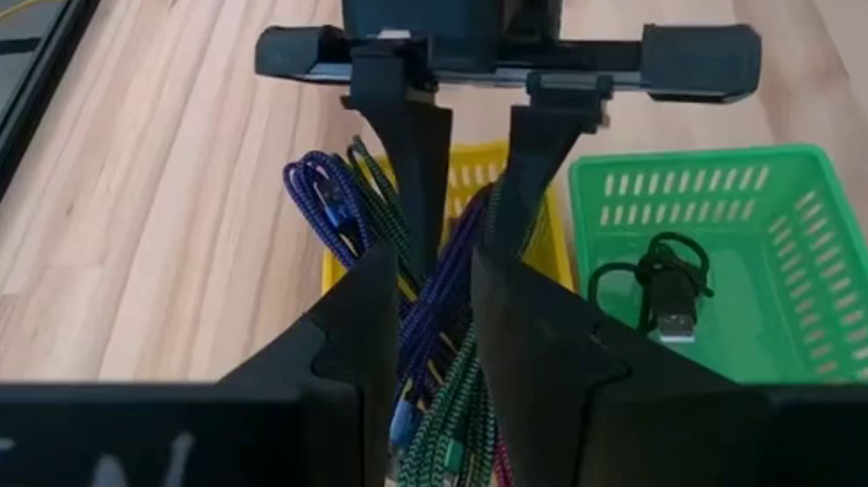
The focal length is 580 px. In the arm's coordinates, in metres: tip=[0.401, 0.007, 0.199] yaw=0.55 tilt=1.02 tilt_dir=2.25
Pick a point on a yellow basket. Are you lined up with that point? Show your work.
Yellow basket: at (477, 162)
Where the gripper would land if lowered vertically: (487, 438)
Gap right in the image ≈ 0.009 m
Gap up in the image ≈ 0.134 m
Image right, in the arm's axes = (cos(yaw), sin(yaw)) = (cos(0.55), sin(0.55)) = (0.853, 0.523)
Image up, in the arm's axes = (-sin(yaw), cos(yaw)) = (-0.523, 0.853)
Move = gap right × image right + gap up × image up = 0.009 × (0.853, 0.523) + 0.134 × (-0.523, 0.853) = (-0.062, 0.119) m
Target = tip + move = (0.401, 0.007) + (-0.062, 0.119) = (0.339, 0.126) m
Distance to move = √((-0.062)² + 0.119²) = 0.134 m
Lined up (within 0.02 m)? 0.134 ≥ 0.02, so no
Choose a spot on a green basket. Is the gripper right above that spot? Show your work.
Green basket: at (799, 326)
Where the gripper would land if lowered vertically: (487, 438)
Gap right in the image ≈ 0.147 m
Gap up in the image ≈ 0.054 m
Image right, in the arm's axes = (cos(yaw), sin(yaw)) = (cos(0.55), sin(0.55)) = (0.853, 0.523)
Image up, in the arm's axes = (-sin(yaw), cos(yaw)) = (-0.523, 0.853)
Move = gap right × image right + gap up × image up = 0.147 × (0.853, 0.523) + 0.054 × (-0.523, 0.853) = (0.097, 0.123) m
Target = tip + move = (0.401, 0.007) + (0.097, 0.123) = (0.498, 0.130) m
Distance to move = √(0.097² + 0.123²) = 0.157 m
Lined up (within 0.02 m)? 0.157 ≥ 0.02, so no
